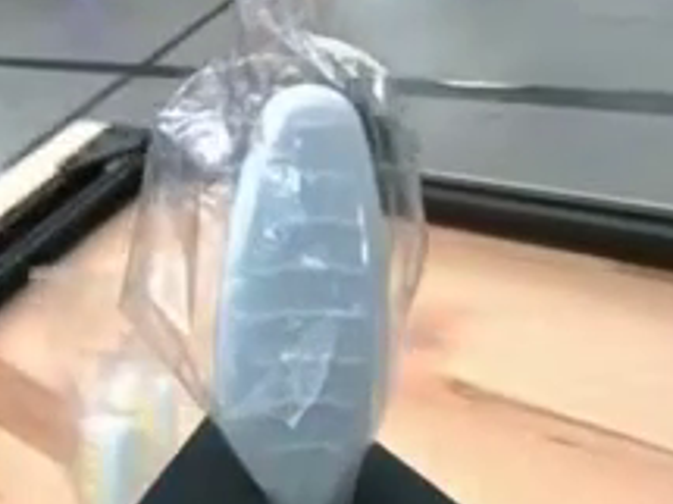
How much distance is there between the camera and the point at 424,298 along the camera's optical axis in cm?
52.0

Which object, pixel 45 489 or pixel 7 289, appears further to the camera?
pixel 7 289

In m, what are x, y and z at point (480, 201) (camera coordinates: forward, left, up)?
(0.552, -0.073, 0.026)

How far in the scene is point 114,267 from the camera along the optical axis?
2.107 ft

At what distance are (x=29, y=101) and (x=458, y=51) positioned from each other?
64.20 inches

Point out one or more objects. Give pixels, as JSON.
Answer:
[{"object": "clear-wrapped toothbrush", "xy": [302, 267]}]

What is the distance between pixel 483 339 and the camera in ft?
1.580

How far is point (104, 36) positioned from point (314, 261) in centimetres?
400.1

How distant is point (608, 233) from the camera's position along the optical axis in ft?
1.637

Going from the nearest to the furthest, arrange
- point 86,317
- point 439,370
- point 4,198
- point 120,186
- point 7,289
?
point 439,370, point 86,317, point 7,289, point 120,186, point 4,198

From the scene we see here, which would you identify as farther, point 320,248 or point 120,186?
point 120,186

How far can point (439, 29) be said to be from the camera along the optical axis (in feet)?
9.666

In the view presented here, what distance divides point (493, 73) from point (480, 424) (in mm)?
2283

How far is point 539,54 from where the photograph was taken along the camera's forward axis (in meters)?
2.637

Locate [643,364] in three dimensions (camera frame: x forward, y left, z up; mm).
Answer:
(440, -123, -47)

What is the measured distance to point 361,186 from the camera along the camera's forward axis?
89 millimetres

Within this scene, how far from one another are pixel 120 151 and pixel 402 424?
0.368 m

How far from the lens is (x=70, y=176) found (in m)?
0.732
